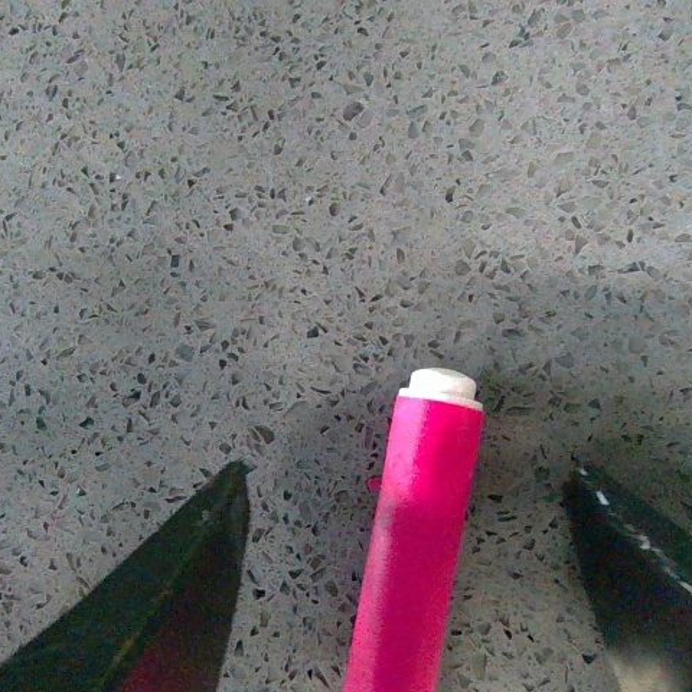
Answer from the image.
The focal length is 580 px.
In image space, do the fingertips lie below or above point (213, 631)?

above

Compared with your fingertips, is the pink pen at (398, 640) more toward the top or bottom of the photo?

bottom

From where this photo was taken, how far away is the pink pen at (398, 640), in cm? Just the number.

8.7

